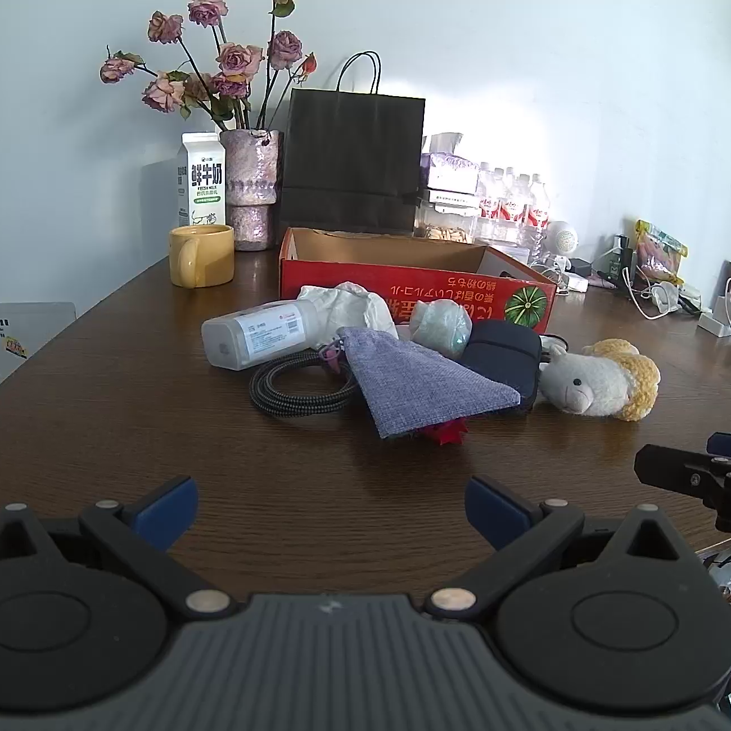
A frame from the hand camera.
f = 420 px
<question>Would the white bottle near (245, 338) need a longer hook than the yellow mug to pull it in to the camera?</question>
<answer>no</answer>
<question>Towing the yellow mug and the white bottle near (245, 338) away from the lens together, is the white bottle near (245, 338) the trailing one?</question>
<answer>yes</answer>
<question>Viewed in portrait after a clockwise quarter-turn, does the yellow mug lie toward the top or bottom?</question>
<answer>top</answer>
